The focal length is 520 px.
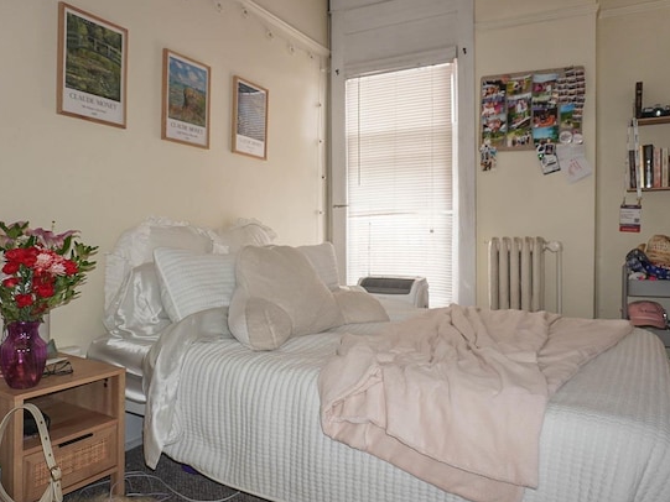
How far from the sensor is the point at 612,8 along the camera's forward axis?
11.2 feet

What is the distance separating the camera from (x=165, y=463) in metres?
2.20

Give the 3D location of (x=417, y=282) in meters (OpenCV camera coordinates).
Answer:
(0.55, 0.21, 3.38)

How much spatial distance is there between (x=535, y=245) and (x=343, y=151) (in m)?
1.59

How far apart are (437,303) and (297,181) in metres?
1.35

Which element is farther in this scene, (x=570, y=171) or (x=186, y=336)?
(x=570, y=171)

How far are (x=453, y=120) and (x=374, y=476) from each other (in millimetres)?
2822

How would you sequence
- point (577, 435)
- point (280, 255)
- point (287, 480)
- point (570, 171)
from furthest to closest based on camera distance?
point (570, 171) → point (280, 255) → point (287, 480) → point (577, 435)

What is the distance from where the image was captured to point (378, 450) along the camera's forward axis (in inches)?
55.1

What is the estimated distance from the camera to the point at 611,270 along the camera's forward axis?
3474 mm

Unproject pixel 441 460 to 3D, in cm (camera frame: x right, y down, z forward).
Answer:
(27, 53, 130)

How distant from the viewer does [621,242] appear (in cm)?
344

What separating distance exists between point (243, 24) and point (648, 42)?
2.61m

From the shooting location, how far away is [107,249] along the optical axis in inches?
92.0

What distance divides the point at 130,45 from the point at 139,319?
1.29 m

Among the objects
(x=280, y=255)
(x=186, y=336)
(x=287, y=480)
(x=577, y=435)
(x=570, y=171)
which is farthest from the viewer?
(x=570, y=171)

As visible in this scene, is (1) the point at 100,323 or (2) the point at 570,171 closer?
(1) the point at 100,323

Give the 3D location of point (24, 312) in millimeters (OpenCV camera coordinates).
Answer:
(-958, 189, 1597)

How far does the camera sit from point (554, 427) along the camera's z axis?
4.07 ft

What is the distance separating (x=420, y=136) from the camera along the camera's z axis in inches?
149

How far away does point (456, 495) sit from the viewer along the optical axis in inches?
51.7

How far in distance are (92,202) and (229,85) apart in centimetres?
117

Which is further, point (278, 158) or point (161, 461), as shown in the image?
point (278, 158)
